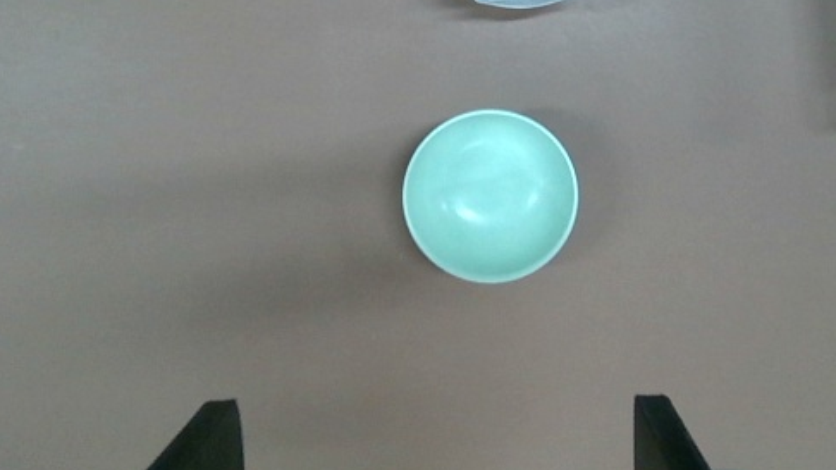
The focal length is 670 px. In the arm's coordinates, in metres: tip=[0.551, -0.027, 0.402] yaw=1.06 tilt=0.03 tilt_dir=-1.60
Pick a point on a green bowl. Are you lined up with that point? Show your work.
Green bowl: at (491, 181)
Where the gripper would land: (476, 177)
Error right in the image ≈ 0.012 m
Error up in the image ≈ -0.003 m
Image right, in the arm's axes = (cos(yaw), sin(yaw)) = (cos(1.06), sin(1.06)) = (0.489, 0.872)
Image up, in the arm's axes = (-sin(yaw), cos(yaw)) = (-0.872, 0.489)
Move = error right · image right + error up · image up = 0.012 · (0.489, 0.872) + (-0.003) · (-0.872, 0.489) = (0.008, 0.009) m
Target = tip + move = (0.551, -0.027) + (0.008, 0.009) = (0.559, -0.018) m
Length of the move = √(0.008² + 0.009²) = 0.012 m
Lined up (within 0.02 m)? 0.012 < 0.02, so yes
